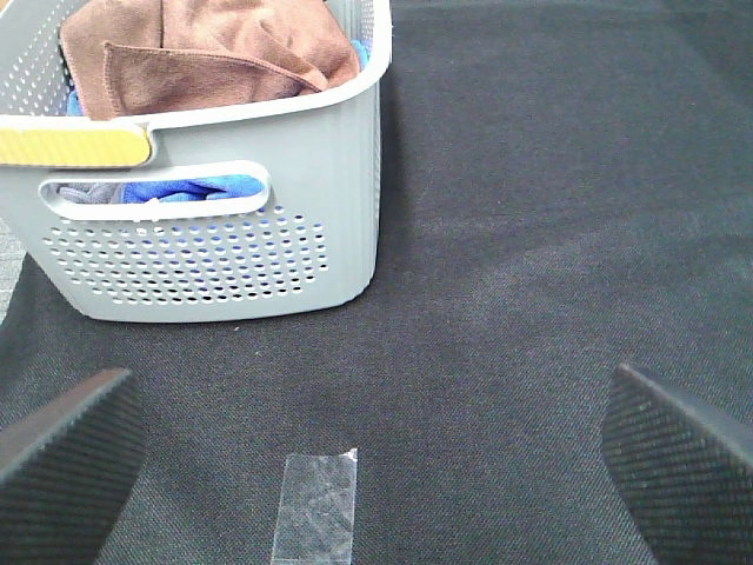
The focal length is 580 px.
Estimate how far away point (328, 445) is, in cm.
36.8
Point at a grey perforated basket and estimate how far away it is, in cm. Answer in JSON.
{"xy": [235, 247], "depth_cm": 36.2}
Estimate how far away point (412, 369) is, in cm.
40.1
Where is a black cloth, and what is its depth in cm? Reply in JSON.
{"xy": [530, 236], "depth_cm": 47.4}
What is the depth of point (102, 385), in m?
0.11
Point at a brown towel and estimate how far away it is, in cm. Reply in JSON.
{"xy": [212, 47], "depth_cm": 47.7}
